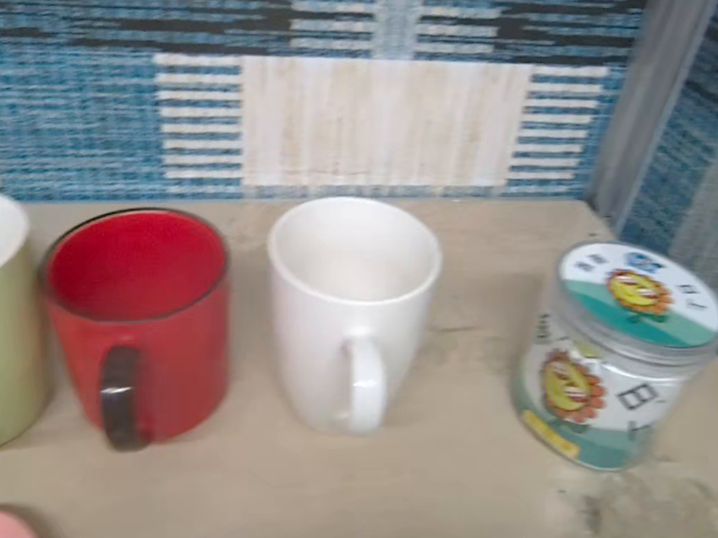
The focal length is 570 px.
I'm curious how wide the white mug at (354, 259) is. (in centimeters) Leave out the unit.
7.0
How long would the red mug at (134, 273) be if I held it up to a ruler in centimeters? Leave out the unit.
11.4
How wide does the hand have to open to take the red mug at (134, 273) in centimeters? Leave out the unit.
7.7
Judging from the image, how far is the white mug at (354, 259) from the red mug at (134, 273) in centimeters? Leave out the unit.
12.4
